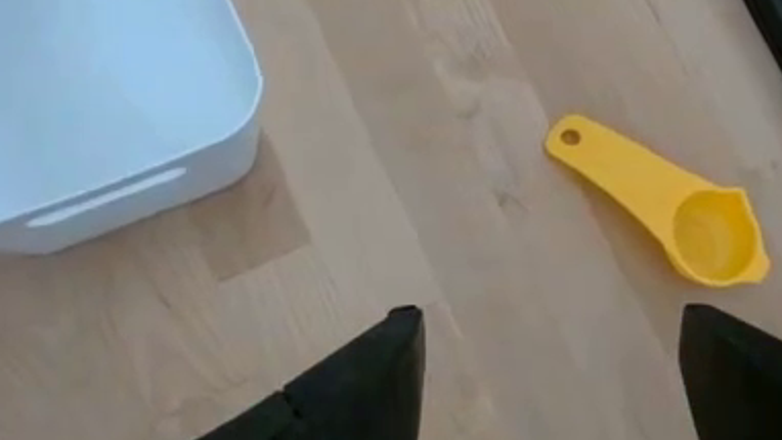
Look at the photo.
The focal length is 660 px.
Centering the tool tip on the white basket at pixel (44, 48) calls for a sideways translation of 22 centimeters left.
Ignoring sideways offset, the white basket at pixel (44, 48) is ahead of the fingertips along the approach axis by 22 centimeters.
In the end effector frame, the vertical misalignment between the approach axis and the white basket at pixel (44, 48) is 2 centimeters up.
